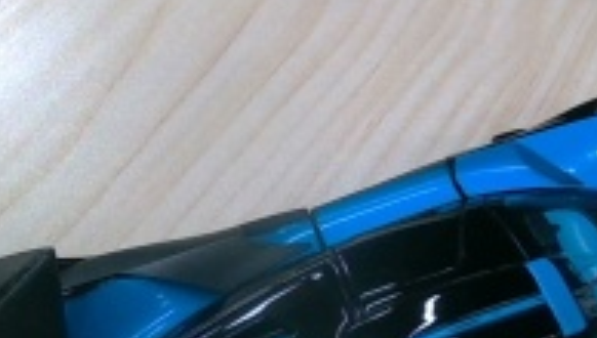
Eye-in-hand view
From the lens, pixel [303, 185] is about 14.0 centimetres away.
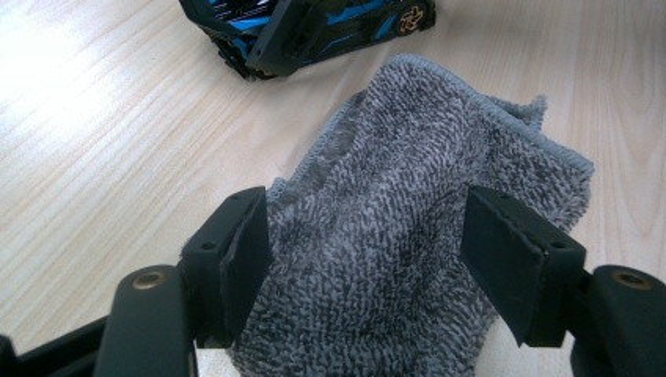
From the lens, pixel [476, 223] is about 8.7 centimetres away.
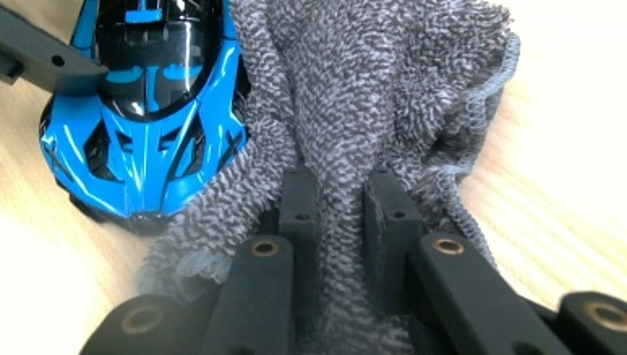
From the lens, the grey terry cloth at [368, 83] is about 8.4 centimetres away.
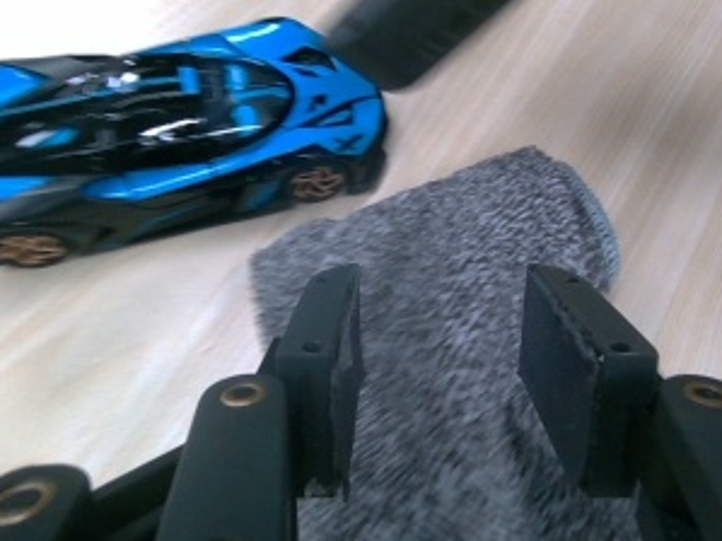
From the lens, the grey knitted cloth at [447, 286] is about 16.3 centimetres away.
